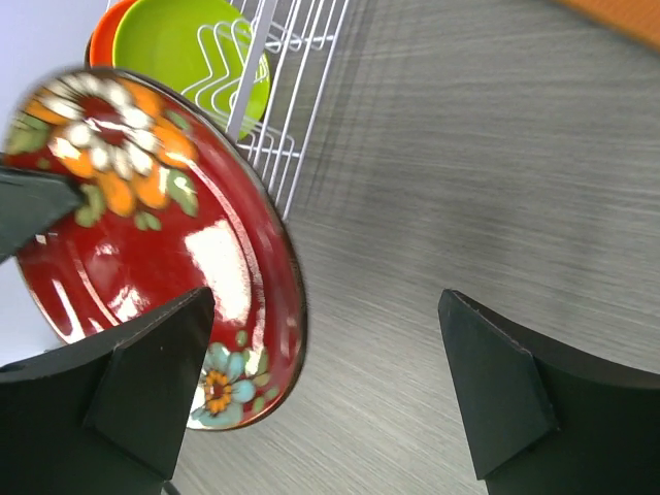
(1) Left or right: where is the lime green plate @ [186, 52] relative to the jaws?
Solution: left
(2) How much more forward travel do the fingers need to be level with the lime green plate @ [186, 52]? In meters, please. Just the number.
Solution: 0.305
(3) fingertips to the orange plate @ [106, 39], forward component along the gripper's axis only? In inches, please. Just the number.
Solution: 12.6
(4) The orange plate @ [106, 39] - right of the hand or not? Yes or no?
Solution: No.
